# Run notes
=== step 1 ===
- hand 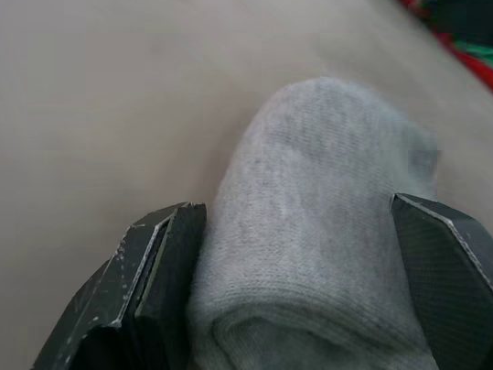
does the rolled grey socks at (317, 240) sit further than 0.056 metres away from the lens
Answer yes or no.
Yes
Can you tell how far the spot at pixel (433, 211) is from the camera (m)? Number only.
0.079
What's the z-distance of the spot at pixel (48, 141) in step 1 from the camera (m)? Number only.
0.093
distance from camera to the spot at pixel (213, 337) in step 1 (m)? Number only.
0.076
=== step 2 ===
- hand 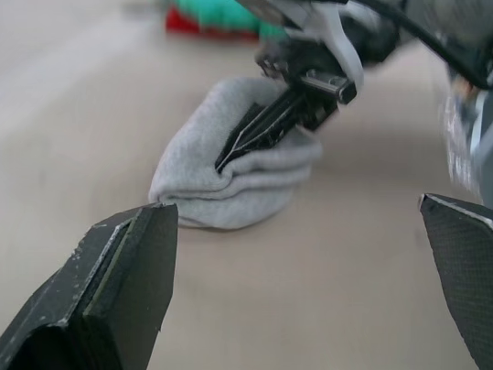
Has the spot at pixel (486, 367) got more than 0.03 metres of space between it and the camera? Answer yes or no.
Yes
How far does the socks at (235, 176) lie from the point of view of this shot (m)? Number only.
0.235
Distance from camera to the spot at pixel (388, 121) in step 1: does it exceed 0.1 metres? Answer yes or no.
Yes
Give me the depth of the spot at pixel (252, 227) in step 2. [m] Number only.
0.229
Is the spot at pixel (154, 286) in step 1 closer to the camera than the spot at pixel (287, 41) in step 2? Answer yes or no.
Yes
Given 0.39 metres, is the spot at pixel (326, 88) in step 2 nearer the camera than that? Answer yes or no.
Yes
